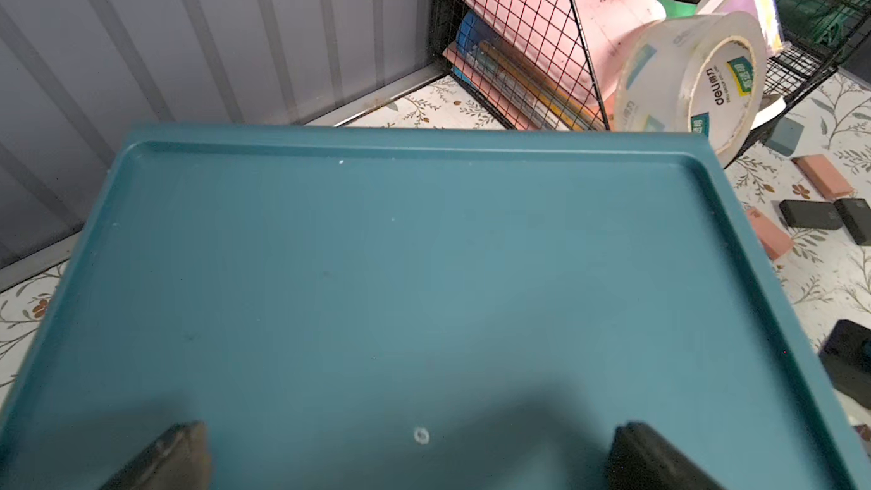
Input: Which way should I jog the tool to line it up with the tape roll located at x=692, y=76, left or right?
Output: right
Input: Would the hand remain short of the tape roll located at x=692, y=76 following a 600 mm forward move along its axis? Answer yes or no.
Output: no
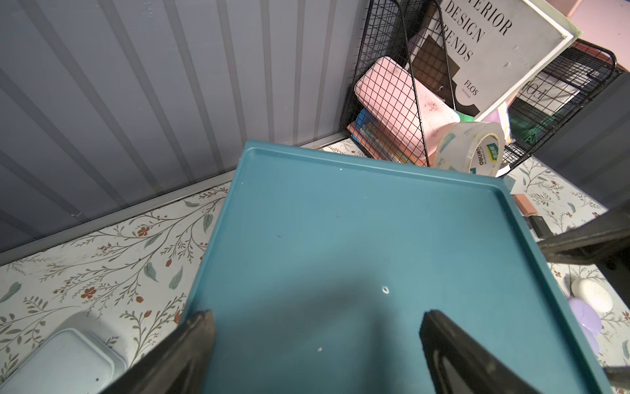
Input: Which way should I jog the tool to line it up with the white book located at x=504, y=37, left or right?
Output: right
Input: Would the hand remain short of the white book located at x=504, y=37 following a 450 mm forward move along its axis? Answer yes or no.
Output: no
